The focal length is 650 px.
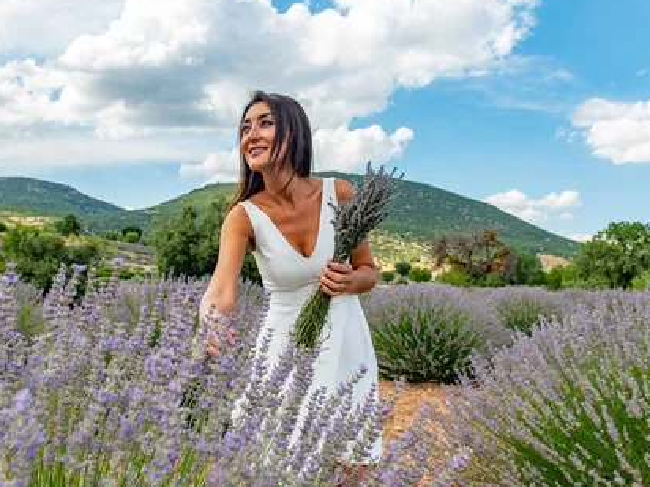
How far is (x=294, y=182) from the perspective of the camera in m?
2.77

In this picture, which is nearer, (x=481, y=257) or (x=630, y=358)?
(x=630, y=358)

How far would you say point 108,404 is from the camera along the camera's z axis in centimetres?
134

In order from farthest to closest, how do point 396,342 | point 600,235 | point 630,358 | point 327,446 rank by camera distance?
point 600,235 → point 396,342 → point 630,358 → point 327,446

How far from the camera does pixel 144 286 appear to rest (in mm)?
6619

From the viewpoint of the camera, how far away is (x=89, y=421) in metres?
1.22

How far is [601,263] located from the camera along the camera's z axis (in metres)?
32.9

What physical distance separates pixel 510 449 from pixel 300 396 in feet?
6.78

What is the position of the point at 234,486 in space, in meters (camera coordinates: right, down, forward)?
(-0.16, 0.44, 1.17)

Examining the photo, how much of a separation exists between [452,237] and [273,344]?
35.1 m

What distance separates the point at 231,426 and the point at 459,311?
6.01 metres

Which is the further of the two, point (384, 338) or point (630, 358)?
point (384, 338)

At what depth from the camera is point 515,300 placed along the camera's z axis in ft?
33.9

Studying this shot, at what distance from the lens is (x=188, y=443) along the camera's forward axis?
1.34m

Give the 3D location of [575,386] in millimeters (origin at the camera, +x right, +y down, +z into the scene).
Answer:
(1190, 683, 3183)

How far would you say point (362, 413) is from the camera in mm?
1648

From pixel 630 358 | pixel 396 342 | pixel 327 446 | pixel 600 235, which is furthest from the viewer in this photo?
pixel 600 235

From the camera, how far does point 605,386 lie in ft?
9.90

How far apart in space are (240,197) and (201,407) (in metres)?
1.58

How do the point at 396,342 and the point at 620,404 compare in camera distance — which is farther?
the point at 396,342

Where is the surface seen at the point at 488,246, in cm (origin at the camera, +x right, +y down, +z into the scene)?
(874, 15, 3524)

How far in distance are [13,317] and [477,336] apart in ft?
19.4

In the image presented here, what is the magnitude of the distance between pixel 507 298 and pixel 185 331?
944 centimetres
